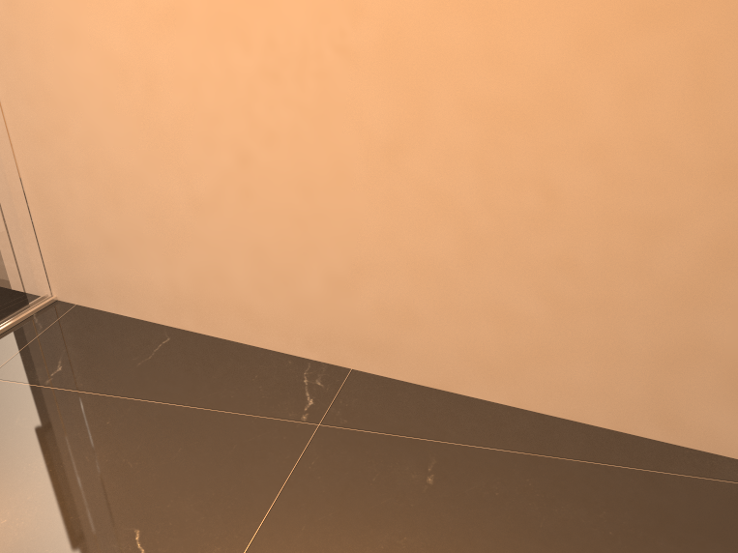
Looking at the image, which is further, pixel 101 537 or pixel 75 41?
pixel 75 41

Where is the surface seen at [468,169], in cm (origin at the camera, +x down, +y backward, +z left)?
(-31, -248, -28)

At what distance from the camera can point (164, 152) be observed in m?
3.00

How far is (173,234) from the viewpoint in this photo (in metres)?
3.16

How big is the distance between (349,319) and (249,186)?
567 millimetres

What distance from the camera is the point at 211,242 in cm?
309

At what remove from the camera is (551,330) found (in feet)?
8.45

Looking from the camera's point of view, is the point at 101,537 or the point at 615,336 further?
the point at 615,336

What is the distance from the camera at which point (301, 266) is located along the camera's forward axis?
293 cm

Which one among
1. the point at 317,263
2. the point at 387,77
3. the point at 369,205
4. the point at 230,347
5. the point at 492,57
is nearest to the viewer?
the point at 492,57

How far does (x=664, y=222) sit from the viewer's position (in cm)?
228

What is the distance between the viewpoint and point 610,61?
2167mm

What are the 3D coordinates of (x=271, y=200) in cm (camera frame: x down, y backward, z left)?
(-25, -287, 33)

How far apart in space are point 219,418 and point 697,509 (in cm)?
146

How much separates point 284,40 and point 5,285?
1677mm

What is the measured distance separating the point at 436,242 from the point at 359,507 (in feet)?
2.70

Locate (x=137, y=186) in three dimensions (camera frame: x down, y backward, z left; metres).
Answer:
(-0.33, -3.14, 0.86)

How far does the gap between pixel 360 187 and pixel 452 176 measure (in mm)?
315

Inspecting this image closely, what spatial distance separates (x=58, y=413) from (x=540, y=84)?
6.24 ft

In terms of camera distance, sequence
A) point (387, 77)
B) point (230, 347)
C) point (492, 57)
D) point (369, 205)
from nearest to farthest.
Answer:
point (492, 57) → point (387, 77) → point (369, 205) → point (230, 347)

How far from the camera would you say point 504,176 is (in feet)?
7.99

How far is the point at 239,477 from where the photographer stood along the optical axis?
2.53 meters
